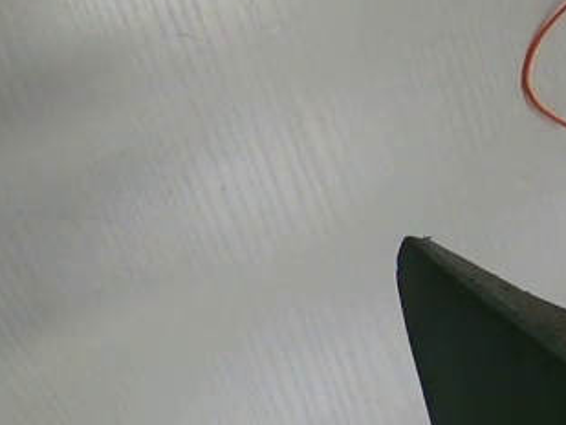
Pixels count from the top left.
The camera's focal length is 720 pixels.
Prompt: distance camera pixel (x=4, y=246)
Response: 23 centimetres.

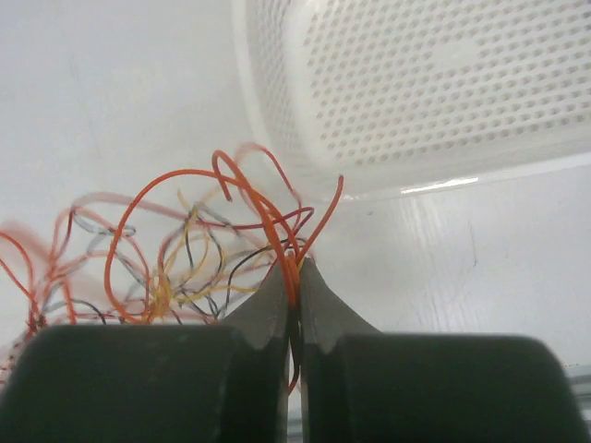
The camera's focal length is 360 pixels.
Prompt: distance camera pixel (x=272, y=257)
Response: 38 centimetres.

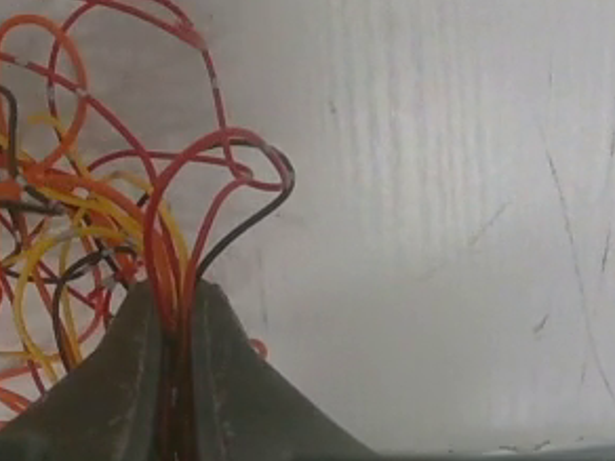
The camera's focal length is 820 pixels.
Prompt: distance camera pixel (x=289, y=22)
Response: 19 centimetres.

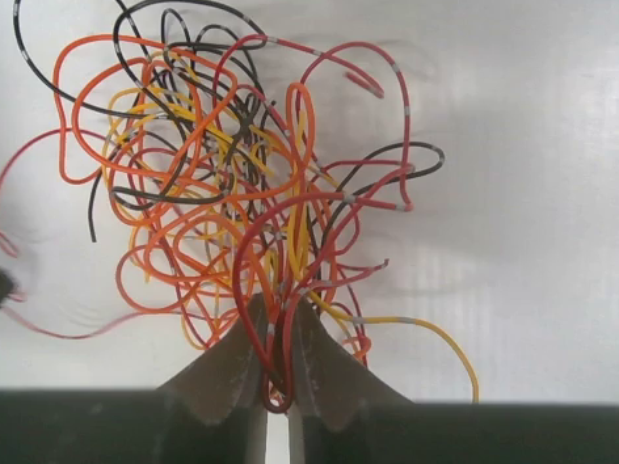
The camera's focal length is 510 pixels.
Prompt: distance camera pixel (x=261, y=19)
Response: 20 centimetres.

